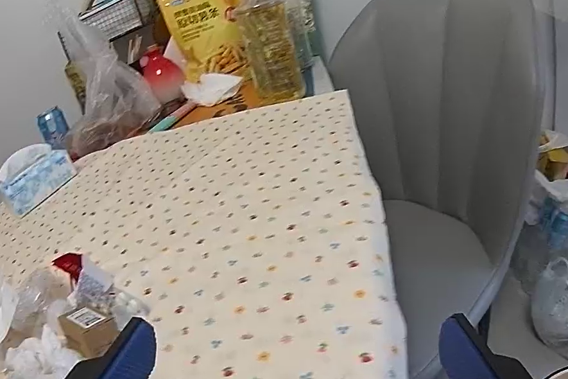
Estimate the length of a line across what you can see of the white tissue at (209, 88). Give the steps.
Actual size ≈ 12.4 cm
Endpoints: (187, 98), (240, 76)
Apparent size = √((240 − 187)² + (98 − 76)²) = 57 px
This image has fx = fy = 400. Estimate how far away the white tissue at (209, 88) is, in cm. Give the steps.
Depth = focal length × actual size / apparent size = 400 × 12.4 / 57 = 87.0 cm
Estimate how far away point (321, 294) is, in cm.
28.1
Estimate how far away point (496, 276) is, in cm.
61.8
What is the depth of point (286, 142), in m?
0.516
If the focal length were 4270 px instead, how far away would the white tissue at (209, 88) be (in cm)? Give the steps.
Depth = focal length × actual size / apparent size = 4270 × 12.4 / 57 = 928.9 cm
